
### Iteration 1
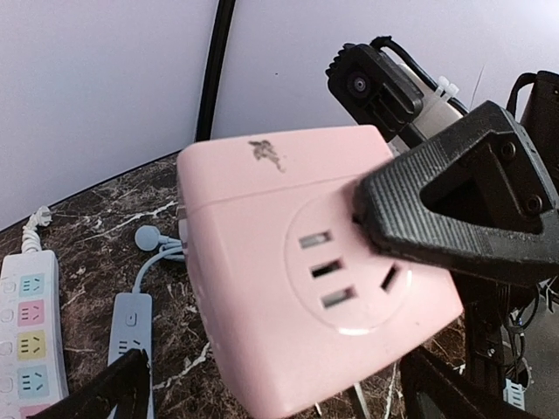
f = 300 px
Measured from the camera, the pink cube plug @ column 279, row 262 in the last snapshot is 0.057 metres away.

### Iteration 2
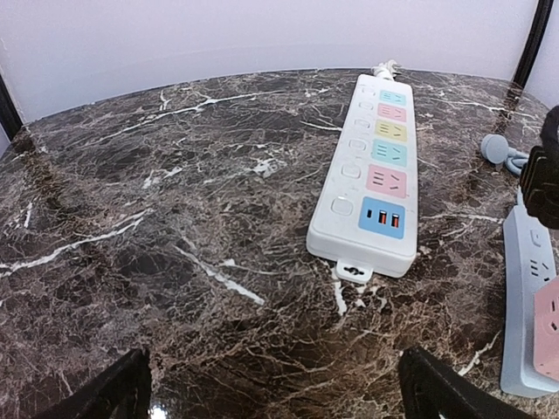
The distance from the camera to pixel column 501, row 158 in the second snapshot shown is 0.292 metres.
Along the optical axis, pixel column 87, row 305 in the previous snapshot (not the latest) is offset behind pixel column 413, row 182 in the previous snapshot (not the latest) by 0.238 metres.

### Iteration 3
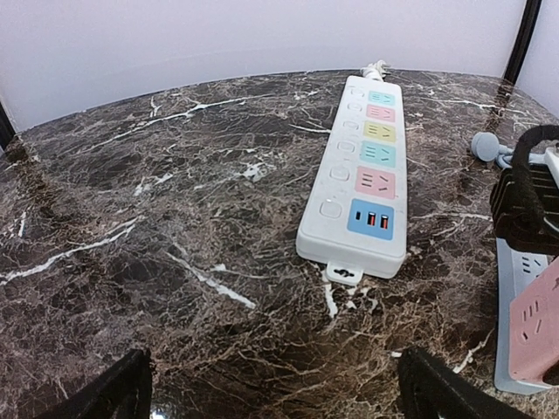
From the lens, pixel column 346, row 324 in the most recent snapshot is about 0.189 metres away.

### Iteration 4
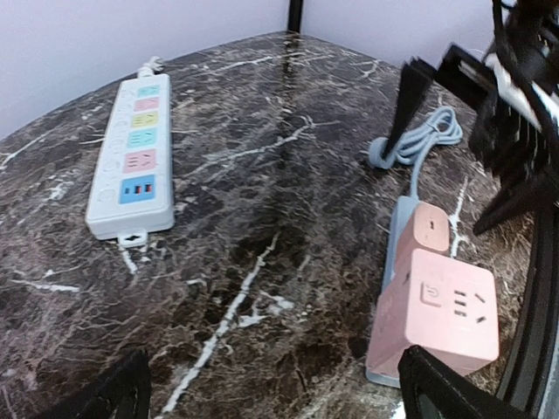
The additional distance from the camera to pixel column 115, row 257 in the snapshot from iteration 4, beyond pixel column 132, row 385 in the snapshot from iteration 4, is 0.161 metres.
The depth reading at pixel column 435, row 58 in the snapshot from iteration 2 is 0.519 metres.
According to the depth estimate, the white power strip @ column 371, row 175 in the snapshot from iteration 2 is 0.241 metres from the camera.
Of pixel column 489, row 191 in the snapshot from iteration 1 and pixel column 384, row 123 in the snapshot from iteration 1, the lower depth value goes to pixel column 489, row 191 in the snapshot from iteration 1.
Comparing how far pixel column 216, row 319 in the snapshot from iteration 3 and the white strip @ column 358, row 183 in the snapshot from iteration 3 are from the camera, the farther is the white strip @ column 358, row 183 in the snapshot from iteration 3.
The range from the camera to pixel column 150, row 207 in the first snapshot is 0.497 metres.
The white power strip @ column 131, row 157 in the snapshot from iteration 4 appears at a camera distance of 0.282 metres.
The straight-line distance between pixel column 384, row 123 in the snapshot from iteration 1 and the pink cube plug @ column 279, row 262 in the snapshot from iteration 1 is 0.118 metres.
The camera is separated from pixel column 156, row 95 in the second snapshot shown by 0.414 metres.
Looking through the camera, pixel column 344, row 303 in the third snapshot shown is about 0.200 metres away.
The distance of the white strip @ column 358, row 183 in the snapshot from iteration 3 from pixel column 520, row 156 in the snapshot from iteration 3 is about 0.154 metres.
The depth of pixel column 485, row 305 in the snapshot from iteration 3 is 0.188 metres.
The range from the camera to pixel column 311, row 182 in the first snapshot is 0.065 metres.
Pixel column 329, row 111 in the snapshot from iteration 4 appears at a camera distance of 0.423 metres.
